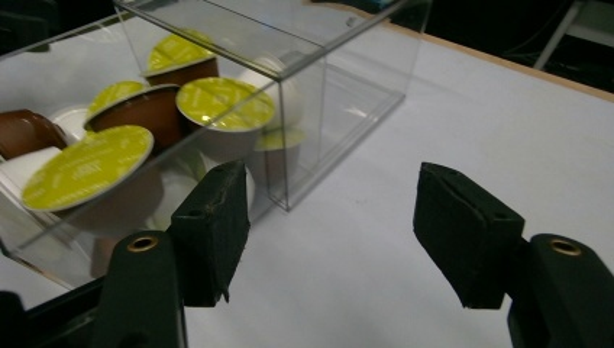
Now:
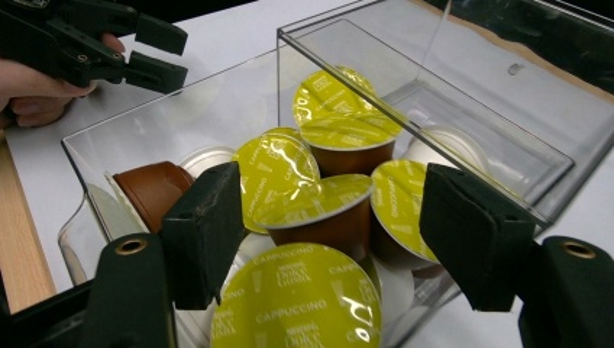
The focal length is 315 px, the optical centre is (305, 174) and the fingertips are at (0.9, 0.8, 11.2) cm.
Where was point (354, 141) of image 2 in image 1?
[175, 67]
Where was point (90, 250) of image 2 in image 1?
out of view
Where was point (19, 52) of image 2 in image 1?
out of view
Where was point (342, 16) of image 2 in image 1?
out of view
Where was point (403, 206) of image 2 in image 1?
[203, 101]
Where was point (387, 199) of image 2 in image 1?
[191, 98]
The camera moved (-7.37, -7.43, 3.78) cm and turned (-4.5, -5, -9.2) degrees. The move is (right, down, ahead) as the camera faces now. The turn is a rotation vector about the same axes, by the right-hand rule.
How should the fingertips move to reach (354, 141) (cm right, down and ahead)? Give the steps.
In image 1: (175, 67)
Lens distortion: small
Corrected for the turn = (175, 67) rotated by (4.5, 5, 9.2) degrees = (223, 25)
Parallax in x = 223 - 354 = -131 px
Pixels from centre = 223 - 305 = -82 px
Depth = (focal length · move right - pixels from centre · move ahead) / parallax = (315 · (-7.37) - (-82) · 3.78) / (-131) = (-2321.55 - (-309.96)) / (-131) = -2011.59 / (-131) = 15.4 cm
Right of the camera = (x - centre x) · depth / focal length = (354 - 305) · 15.4 / 315 = 2.4 cm
Down from the camera = (y - centre y) · depth / focal length = (141 - 174) · 15.4 / 315 = -1.6 cm
Offset = (right, down, depth) - fingertips = (2.4, -1.6, 15.4) - (0.9, 0.8, 11.2) = (1.5, -2.4, 4.2) cm
Would closing now pinch that exact spot? no
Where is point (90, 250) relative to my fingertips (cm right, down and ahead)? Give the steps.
In image 1: out of view, so can't triangulate
Depth ≈ 11.4 cm
Right of the camera = (x - centre x) · depth / focal length = (90 - 305) · 11.4 / 315 = -7.8 cm
Down from the camera = (y - centre y) · depth / focal length = (250 - 174) · 11.4 / 315 = 2.8 cm
Offset = (right, down, depth) - fingertips = (-7.8, 2.8, 11.4) - (0.9, 0.8, 11.2) = (-8.7, 2.0, 0.2) cm
Would closing now pinch that exact spot? no
